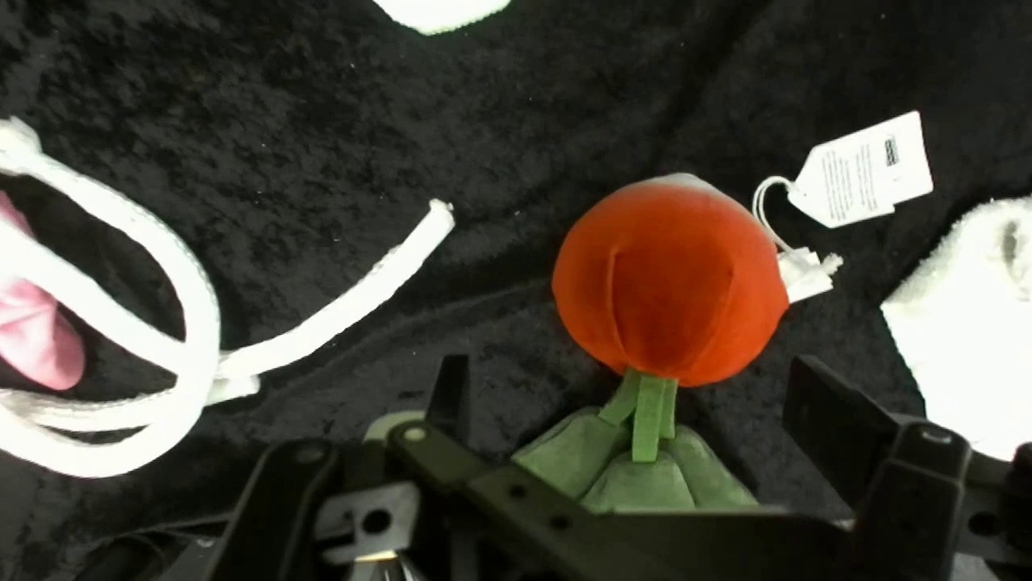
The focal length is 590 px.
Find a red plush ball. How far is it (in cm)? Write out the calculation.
Location: (667, 287)
Opposite edges: (577, 223), (766, 343)
Size in pixels = √((766 − 577)² + (343 − 223)²) = 224 px
Real size ≈ 7.7 cm
Distance from the camera = focal length × real size ÷ size in pixels = 590 × 7.7 ÷ 224 = 20.3 cm
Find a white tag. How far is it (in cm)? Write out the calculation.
Location: (865, 172)
Opposite edges: (846, 136), (875, 216)
Size in pixels = √((875 − 846)² + (216 − 136)²) = 85 px
Real size ≈ 3.5 cm
Distance from the camera = focal length × real size ÷ size in pixels = 590 × 3.5 ÷ 85 = 24.3 cm
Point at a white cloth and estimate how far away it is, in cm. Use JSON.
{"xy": [958, 307], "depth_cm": 23.6}
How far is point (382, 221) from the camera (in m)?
0.258
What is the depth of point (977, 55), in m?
0.217
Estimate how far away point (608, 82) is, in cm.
23.3
